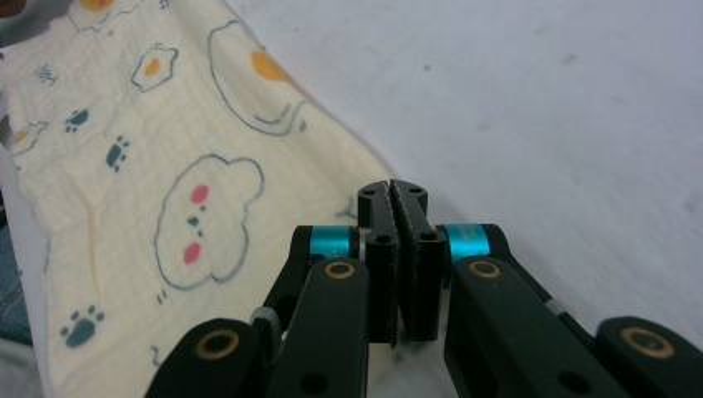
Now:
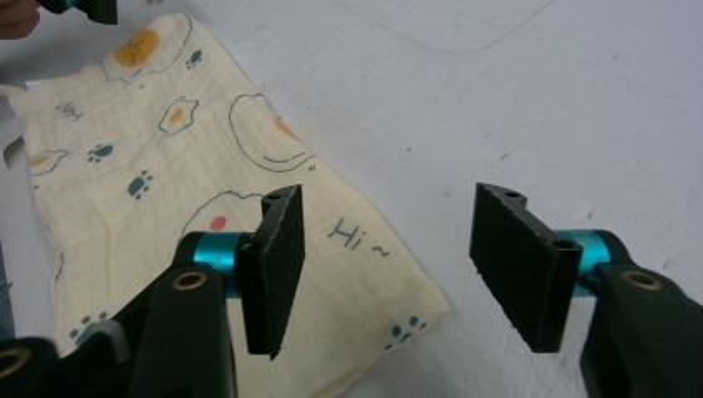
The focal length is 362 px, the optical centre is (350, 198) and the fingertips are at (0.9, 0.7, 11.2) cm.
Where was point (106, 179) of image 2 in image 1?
[85, 151]
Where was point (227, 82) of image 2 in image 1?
[199, 13]
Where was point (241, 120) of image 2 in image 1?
[225, 71]
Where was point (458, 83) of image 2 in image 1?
out of view
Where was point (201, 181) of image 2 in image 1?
[180, 143]
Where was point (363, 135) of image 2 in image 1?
[366, 55]
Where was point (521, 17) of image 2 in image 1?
out of view
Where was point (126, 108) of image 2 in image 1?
[99, 62]
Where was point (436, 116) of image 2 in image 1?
[465, 14]
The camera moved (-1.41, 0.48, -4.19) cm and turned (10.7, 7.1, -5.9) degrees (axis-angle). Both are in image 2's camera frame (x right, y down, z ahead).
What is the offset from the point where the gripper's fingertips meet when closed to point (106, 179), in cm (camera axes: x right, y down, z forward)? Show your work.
In image 1: (85, 151)
Lens distortion: small
Corrected for the turn = (85, 151) rotated by (-10.7, -7.1, 5.9) degrees = (17, 186)
Shift in x = 17 − 106 = -89 px
Pixels from centre = 17 − 350 = -333 px
Depth = (focal length × move right − pixels from centre × move ahead) / shift = (362 × (-1.41) − (-333) × (-4.19)) / (-89) = (-510.42 − 1395.27) / (-89) = -1905.69 / (-89) = 21.4 cm
Right of the camera ≈ -14.6 cm
Down from the camera ≈ -1.1 cm
Offset = (right, down, depth) − fingertips = (-14.6, -1.1, 21.4) − (0.9, 0.7, 11.2) = (-15.5, -1.8, 10.2) cm
Would closing now pinch that exact spot? no
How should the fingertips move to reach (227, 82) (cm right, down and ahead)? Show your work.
In image 1: (199, 13)
Lens distortion: small
Corrected for the turn = (199, 13) rotated by (-10.7, -7.1, 5.9) degrees = (174, 68)
Shift in x = 174 − 227 = -53 px
Pixels from centre = 174 − 350 = -176 px
Depth = (focal length × move right − pixels from centre × move ahead) / shift = (362 × (-1.41) − (-176) × (-4.19)) / (-53) = (-510.42 − 737.44) / (-53) = -1247.86 / (-53) = 23.5 cm
Right of the camera ≈ -8.1 cm
Down from the camera ≈ -7.7 cm
Offset = (right, down, depth) − fingertips = (-8.1, -7.7, 23.5) − (0.9, 0.7, 11.2) = (-9.0, -8.4, 12.3) cm
Would closing now pinch that exact spot? no
